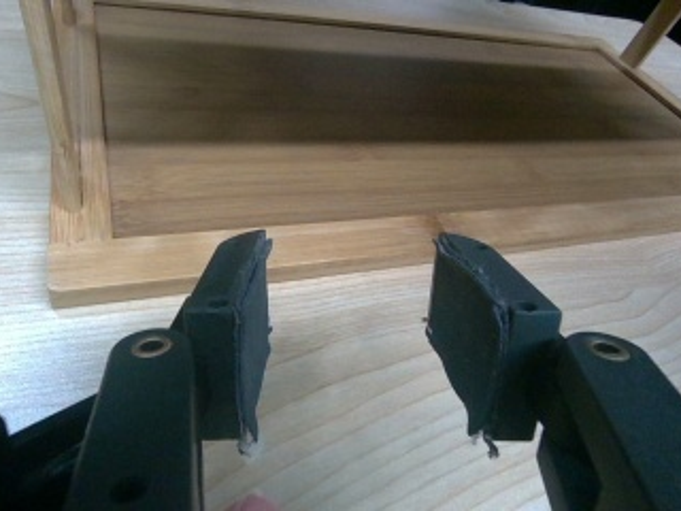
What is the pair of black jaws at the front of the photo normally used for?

gripping and picking up objects

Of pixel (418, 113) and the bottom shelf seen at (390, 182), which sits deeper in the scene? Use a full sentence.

From the camera's viewpoint, the farther of pixel (418, 113) and the bottom shelf seen at (390, 182) is pixel (418, 113).

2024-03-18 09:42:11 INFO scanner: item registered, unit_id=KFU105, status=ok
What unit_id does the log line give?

KFU105

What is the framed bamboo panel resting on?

a pale wood-grain surface

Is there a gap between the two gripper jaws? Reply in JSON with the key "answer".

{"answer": "yes"}

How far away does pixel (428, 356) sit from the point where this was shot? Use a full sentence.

Pixel (428, 356) sits 6.8 inches from the camera.

